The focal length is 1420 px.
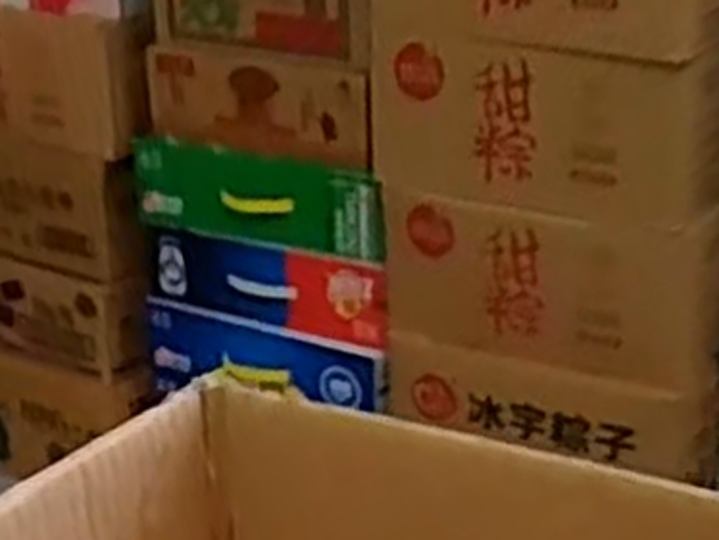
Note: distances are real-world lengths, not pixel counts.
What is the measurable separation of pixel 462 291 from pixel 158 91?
0.50 meters

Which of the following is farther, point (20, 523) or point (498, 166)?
point (498, 166)

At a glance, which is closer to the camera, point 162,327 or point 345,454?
point 345,454

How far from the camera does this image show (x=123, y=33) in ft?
6.04

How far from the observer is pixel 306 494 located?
603 mm

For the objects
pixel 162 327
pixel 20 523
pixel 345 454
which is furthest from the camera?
pixel 162 327

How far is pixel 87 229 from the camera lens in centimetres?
195.4

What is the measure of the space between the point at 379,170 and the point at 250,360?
13.45 inches

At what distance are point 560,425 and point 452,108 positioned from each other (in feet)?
1.28

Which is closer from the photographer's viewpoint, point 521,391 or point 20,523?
point 20,523

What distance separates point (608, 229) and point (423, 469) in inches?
39.41

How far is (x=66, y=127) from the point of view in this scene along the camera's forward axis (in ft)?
6.26

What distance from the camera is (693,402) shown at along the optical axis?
1.58 m

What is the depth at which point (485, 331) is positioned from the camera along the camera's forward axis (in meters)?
1.66

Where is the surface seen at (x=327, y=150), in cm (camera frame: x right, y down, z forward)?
(-3.8, -14.6, 175.0)

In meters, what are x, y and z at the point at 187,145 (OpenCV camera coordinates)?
(-0.218, -0.159, 1.821)

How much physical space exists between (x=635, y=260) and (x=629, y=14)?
0.27 metres

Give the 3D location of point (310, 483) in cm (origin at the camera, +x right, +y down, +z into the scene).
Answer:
(-2.1, 9.0, 60.0)

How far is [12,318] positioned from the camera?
2063 millimetres

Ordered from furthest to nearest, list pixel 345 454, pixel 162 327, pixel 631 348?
pixel 162 327 → pixel 631 348 → pixel 345 454

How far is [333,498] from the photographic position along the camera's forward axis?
59.9 cm

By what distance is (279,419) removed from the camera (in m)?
0.59

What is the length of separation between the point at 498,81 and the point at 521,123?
0.174 ft
